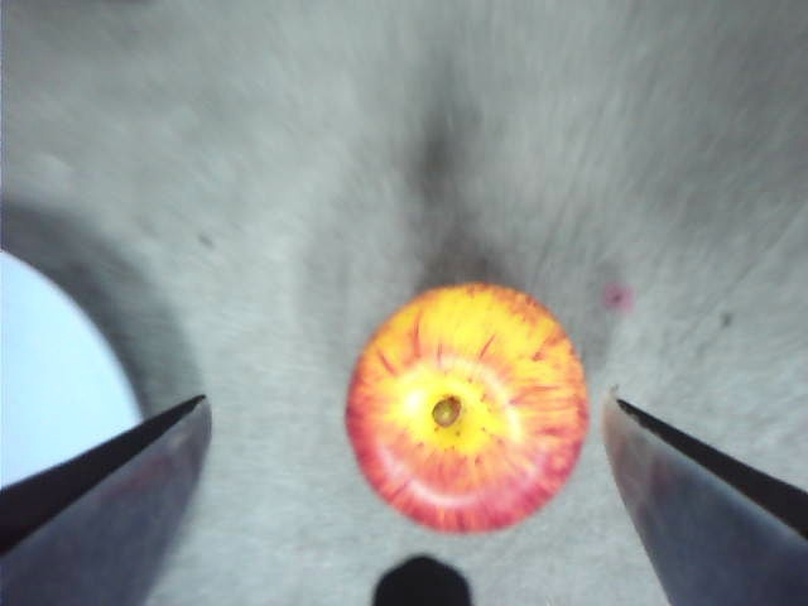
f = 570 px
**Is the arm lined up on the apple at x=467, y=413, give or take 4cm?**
Yes

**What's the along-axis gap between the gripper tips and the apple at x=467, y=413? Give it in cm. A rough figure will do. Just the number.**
2

